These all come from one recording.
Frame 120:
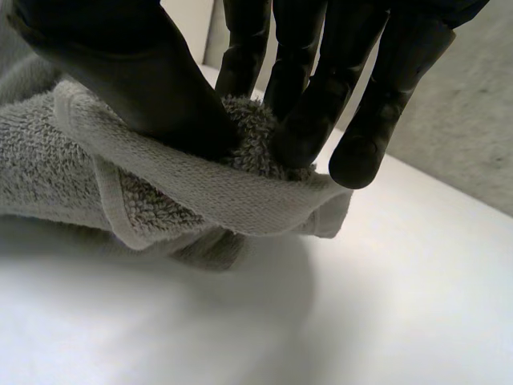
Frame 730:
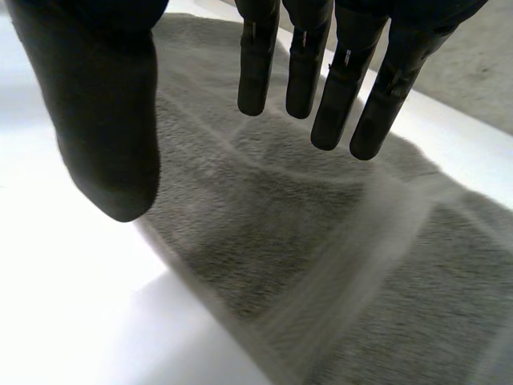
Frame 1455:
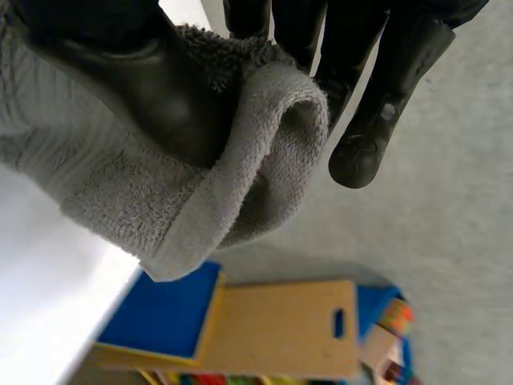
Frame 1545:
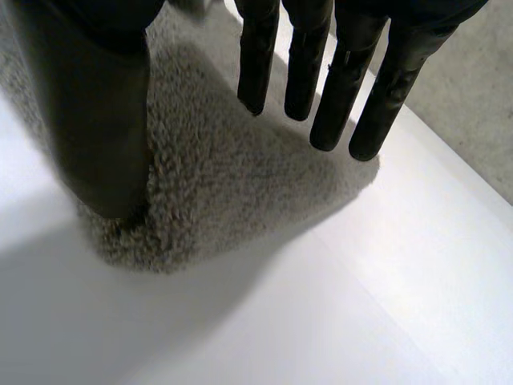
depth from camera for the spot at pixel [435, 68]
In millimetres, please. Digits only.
589

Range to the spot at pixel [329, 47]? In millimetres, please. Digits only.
591

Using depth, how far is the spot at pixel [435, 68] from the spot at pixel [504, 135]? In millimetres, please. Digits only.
172

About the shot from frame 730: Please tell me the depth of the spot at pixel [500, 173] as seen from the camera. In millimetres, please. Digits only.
446

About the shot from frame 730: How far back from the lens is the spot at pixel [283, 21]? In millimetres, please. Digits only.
779

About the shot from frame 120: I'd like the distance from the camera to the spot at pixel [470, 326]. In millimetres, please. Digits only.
311

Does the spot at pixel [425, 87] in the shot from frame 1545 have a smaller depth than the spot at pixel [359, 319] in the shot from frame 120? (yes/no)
No

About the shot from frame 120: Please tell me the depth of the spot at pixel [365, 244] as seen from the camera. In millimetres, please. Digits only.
372

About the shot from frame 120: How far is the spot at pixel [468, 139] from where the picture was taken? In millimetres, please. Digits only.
556

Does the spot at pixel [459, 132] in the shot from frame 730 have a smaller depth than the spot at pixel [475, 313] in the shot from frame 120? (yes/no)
No

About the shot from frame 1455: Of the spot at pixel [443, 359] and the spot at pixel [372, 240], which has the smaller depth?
spot at pixel [372, 240]

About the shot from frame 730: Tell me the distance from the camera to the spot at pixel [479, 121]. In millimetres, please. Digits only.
578

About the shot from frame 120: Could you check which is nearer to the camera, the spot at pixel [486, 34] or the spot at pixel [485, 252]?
spot at pixel [485, 252]

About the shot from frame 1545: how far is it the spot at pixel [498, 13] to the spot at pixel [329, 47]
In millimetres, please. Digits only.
273

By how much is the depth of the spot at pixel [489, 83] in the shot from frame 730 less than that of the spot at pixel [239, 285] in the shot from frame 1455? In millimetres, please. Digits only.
528

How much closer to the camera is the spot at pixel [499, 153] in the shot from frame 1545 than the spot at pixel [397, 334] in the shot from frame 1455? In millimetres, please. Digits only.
232

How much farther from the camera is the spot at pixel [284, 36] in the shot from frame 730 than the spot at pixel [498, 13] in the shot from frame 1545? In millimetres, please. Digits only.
208

